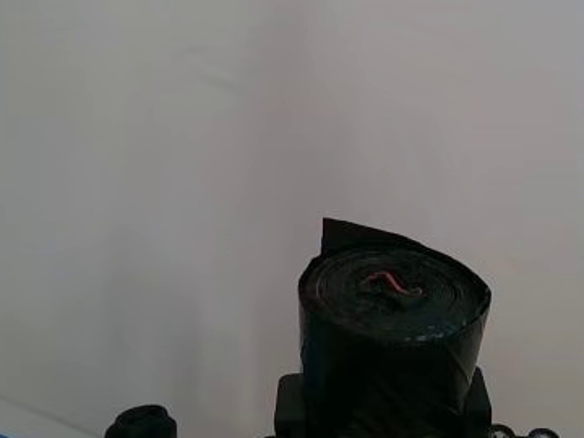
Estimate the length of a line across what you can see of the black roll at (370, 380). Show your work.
Physical size ≈ 3.7 cm
Endpoints: (303, 368), (464, 398)
Size in pixels = √((464 − 303)² + (398 − 368)²) = 164 px
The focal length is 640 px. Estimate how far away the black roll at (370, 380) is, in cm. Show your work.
Distance from the camera = focal length × physical size ÷ size in pixels = 640 × 3.7 ÷ 164 = 14.4 cm
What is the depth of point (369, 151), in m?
0.461
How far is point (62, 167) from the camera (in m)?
0.568
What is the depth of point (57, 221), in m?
0.580
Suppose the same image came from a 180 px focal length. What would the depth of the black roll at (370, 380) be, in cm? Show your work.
Distance from the camera = focal length × physical size ÷ size in pixels = 180 × 3.7 ÷ 164 = 4.1 cm
